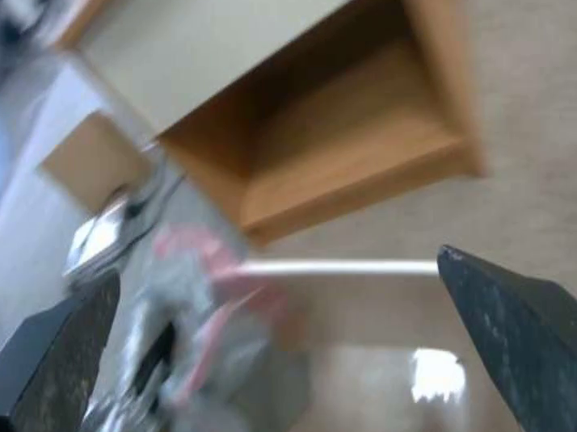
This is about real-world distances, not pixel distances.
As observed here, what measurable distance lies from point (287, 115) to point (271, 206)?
0.157 meters

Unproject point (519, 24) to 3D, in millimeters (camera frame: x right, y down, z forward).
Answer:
(360, -226, 661)

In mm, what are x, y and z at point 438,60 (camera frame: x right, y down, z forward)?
(167, -131, 465)

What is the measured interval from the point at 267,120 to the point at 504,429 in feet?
1.818

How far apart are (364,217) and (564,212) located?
260 millimetres

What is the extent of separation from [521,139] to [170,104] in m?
0.488

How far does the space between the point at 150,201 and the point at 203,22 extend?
28.78 inches

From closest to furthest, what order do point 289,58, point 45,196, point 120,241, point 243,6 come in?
point 243,6
point 289,58
point 120,241
point 45,196

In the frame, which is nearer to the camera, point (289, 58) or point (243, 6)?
point (243, 6)

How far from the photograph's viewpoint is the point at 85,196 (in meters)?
1.220

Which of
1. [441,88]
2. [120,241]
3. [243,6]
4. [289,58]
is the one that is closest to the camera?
[243,6]

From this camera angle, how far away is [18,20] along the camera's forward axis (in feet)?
15.278

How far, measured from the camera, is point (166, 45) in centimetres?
47.8

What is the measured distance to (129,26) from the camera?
0.460 m

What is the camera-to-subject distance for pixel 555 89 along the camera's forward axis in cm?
58.3

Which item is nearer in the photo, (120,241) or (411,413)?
(411,413)

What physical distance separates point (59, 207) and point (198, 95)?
133.9cm

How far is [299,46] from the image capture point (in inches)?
32.48

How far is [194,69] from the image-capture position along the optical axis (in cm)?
50.3

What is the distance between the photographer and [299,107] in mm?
763

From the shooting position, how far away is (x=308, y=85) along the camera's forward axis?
0.775m

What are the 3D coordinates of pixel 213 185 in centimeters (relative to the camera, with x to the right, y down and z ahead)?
(-12.8, -3.9, 66.3)

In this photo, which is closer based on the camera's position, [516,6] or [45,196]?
[516,6]
